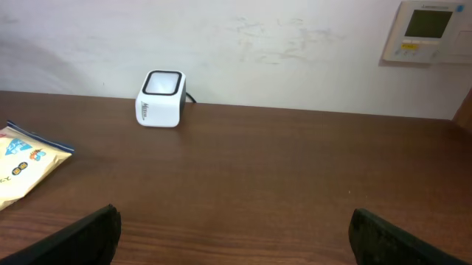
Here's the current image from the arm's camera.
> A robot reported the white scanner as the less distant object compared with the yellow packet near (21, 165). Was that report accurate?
no
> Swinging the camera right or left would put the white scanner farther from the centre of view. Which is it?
right
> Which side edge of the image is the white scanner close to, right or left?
left
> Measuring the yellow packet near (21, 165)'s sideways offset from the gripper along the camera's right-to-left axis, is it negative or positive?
positive
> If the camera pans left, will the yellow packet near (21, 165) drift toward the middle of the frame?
yes
